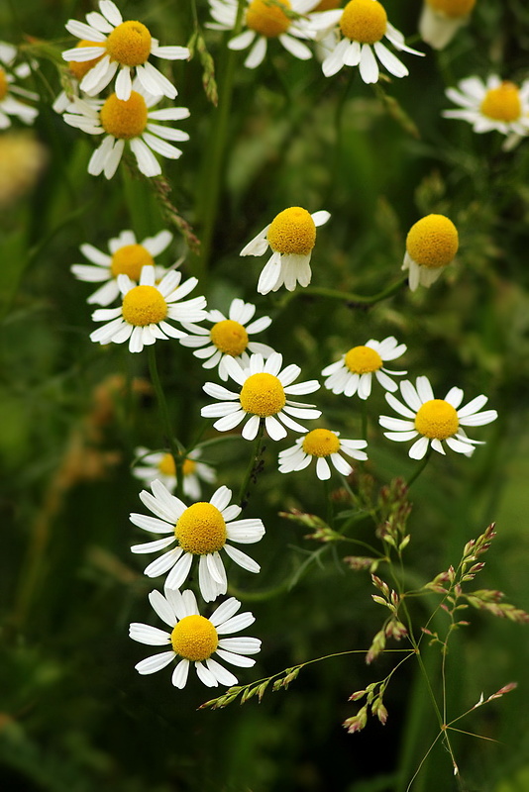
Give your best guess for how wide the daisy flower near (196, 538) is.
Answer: 0.021 meters
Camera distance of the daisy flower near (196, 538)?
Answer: 0.193 meters
